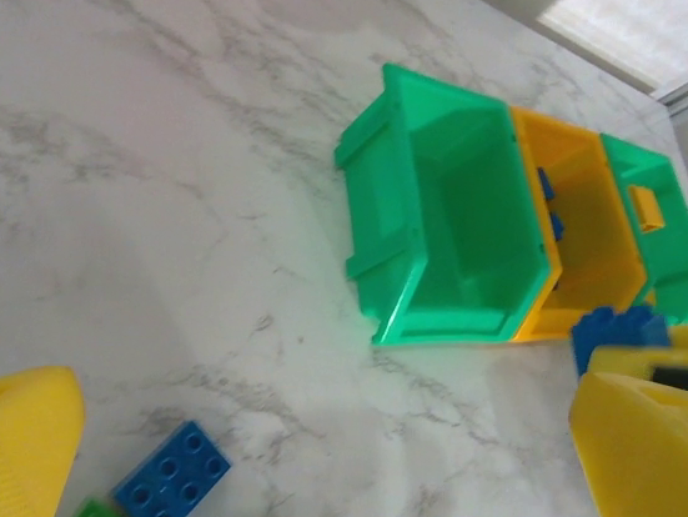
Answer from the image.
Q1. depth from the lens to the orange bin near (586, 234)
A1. 44.5 centimetres.

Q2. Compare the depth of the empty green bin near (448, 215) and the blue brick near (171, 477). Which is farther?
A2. The empty green bin.

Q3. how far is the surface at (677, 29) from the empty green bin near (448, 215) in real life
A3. 52.3 centimetres.

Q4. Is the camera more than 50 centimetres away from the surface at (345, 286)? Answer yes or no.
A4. No.

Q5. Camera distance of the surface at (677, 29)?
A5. 67.3 centimetres.

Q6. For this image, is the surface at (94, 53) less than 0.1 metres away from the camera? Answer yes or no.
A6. No.

